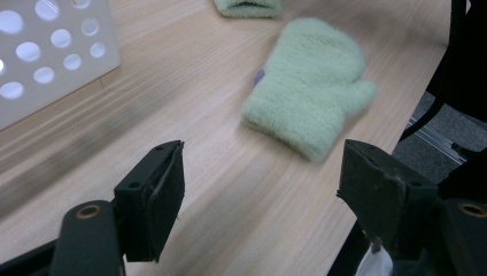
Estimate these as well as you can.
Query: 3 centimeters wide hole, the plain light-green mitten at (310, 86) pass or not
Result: No.
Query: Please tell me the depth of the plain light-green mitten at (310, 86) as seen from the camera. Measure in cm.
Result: The plain light-green mitten at (310, 86) sits about 16.0 centimeters away.
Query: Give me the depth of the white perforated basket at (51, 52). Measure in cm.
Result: About 11.9 centimeters.
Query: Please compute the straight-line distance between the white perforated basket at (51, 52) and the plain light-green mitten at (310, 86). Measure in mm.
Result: About 142 millimeters, straight-line.
